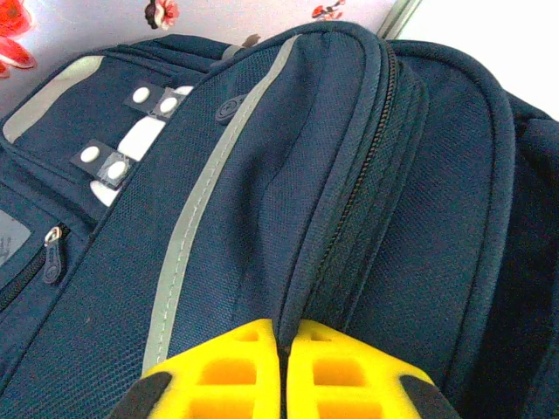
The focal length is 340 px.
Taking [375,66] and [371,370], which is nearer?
[371,370]

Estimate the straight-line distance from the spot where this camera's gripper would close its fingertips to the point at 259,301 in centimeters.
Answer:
0.8

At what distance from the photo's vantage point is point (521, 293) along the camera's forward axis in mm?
122

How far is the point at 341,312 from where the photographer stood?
9.4 cm

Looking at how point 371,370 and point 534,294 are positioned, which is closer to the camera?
point 371,370

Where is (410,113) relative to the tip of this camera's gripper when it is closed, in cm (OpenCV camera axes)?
(4.0, -6.0, 1.2)

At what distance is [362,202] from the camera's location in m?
0.10

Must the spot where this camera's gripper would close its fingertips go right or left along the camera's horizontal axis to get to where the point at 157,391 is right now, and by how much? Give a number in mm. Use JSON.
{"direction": "left", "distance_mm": 22}

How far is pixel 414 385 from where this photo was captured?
0.196 ft

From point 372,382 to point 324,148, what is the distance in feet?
0.20

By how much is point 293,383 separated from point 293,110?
3.62 inches

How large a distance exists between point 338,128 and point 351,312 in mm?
52

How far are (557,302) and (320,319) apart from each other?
0.289 ft

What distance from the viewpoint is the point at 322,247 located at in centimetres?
8.6

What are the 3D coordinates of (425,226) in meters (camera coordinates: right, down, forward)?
(0.044, 0.005, 0.103)

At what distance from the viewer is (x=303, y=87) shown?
0.13 m

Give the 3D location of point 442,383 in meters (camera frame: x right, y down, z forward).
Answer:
(0.042, 0.045, 0.088)

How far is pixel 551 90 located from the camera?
0.50m

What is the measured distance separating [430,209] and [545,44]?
1.804 feet

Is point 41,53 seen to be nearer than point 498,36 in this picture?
Yes

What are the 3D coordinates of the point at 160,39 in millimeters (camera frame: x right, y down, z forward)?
(-128, -183, 366)

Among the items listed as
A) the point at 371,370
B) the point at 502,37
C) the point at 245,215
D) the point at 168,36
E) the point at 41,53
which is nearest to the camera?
the point at 371,370

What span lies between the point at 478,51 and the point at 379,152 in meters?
0.59

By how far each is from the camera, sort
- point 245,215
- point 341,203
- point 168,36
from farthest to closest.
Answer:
point 168,36 > point 245,215 > point 341,203

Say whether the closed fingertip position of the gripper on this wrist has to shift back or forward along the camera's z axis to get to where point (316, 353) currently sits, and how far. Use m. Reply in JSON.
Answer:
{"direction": "back", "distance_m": 0.024}

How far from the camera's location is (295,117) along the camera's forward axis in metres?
0.12

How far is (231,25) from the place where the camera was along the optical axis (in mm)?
423
